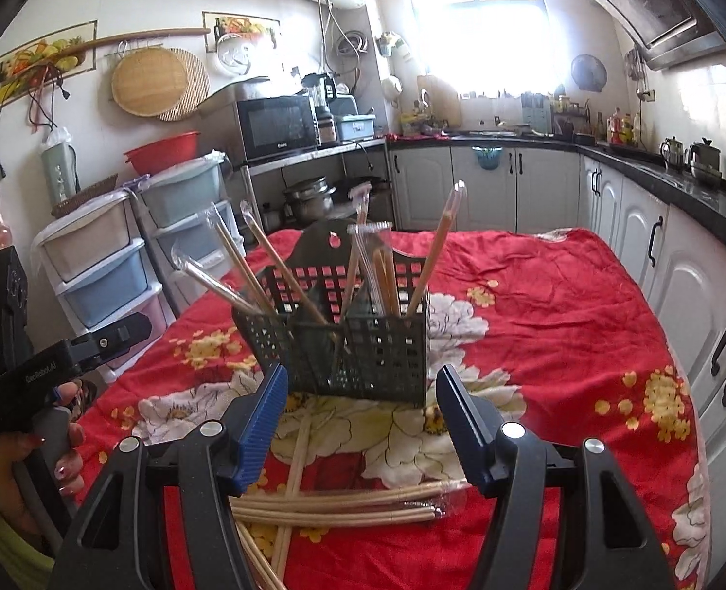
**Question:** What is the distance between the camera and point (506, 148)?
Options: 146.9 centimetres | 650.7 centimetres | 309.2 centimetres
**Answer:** 146.9 centimetres

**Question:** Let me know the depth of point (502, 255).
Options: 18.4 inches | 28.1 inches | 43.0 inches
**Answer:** 18.4 inches

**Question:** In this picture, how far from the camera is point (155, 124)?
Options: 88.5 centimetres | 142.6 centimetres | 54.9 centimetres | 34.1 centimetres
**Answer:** 88.5 centimetres

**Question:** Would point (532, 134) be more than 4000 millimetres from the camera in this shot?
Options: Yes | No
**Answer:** No

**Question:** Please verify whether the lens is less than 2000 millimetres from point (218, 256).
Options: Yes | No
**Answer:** Yes

